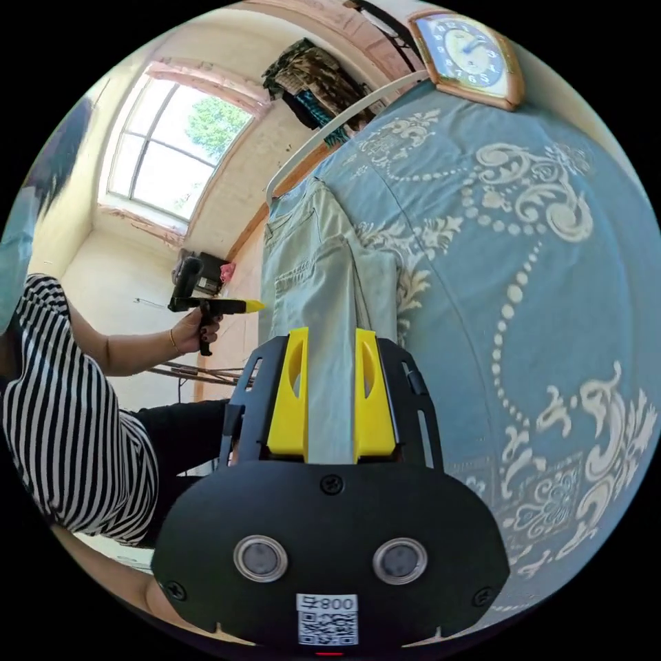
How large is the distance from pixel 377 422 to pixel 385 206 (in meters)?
0.263

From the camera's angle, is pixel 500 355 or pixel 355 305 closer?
pixel 500 355

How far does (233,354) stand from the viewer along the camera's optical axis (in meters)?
1.588

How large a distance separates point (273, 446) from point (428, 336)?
149mm

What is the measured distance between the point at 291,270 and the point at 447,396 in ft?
0.912

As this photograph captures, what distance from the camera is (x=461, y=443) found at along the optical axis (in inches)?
4.55

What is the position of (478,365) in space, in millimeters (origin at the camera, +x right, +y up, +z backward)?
(114, -22, -123)

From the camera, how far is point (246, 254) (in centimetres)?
201.0

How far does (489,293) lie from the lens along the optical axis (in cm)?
12.5

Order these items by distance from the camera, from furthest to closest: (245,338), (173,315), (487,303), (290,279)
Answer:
(173,315) → (245,338) → (290,279) → (487,303)

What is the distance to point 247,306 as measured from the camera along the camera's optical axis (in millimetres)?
321

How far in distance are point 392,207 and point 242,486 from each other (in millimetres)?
290

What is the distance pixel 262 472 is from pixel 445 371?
0.486 feet

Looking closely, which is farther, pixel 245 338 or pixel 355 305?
pixel 245 338

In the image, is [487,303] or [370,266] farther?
[370,266]

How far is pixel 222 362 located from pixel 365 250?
6.444 feet

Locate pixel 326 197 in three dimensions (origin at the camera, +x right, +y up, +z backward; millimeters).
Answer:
(-11, 234, -276)

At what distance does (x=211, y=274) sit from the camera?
2.256 m

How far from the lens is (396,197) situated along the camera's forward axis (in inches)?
8.24

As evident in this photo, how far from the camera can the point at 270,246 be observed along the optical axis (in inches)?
14.47

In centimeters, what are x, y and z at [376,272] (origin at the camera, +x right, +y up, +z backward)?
(4.4, 6.5, -18.6)

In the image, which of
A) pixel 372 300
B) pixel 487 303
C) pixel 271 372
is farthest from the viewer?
pixel 372 300

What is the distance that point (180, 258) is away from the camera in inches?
79.19
